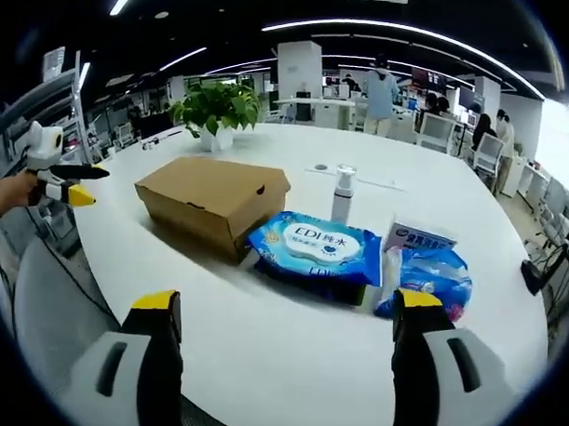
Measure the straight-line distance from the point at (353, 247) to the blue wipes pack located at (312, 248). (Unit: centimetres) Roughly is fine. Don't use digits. Six centimetres
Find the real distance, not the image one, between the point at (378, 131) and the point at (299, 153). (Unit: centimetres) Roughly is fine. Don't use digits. Two hundred twenty-eight centimetres
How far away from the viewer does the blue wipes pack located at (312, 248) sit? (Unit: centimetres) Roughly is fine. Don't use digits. Twenty-five centimetres
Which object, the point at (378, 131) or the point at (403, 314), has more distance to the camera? The point at (378, 131)
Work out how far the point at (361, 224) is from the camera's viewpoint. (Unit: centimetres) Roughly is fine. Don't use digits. Thirty-five centimetres
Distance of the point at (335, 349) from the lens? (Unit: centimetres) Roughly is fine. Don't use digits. Eighteen centimetres
